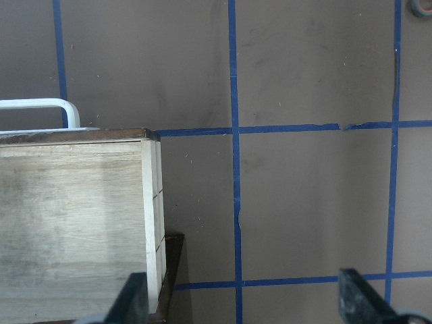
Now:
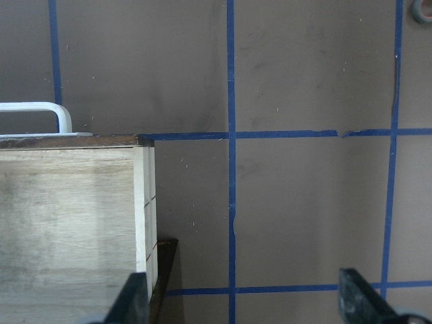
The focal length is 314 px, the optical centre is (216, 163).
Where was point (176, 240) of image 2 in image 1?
[182, 235]
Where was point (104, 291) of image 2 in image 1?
[114, 284]
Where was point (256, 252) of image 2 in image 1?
[261, 245]
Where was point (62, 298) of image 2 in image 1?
[72, 291]
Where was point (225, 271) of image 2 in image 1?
[231, 264]
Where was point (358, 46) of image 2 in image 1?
[358, 40]
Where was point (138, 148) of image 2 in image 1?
[146, 142]
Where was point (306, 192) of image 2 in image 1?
[309, 185]
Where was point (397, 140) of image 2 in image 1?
[398, 133]
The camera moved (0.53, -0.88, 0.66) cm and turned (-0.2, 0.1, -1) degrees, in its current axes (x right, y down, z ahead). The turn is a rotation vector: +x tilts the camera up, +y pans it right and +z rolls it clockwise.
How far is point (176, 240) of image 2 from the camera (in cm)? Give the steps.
Same point in image 1: (182, 235)
Lens distortion: small
Without the rotation = (182, 235) rotated by (0.2, -0.1, 1) degrees = (180, 233)
Parallax in y = 233 - 240 = -7 px, too small to triangulate
Estimated depth ≈ 46.7 cm
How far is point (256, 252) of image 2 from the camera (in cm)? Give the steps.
Same point in image 1: (261, 245)
Lens distortion: small
Without the rotation = (261, 245) rotated by (0.2, -0.1, 1) degrees = (259, 245)
Parallax in y = 245 - 252 = -7 px, too small to triangulate
Estimated depth ≈ 47.6 cm
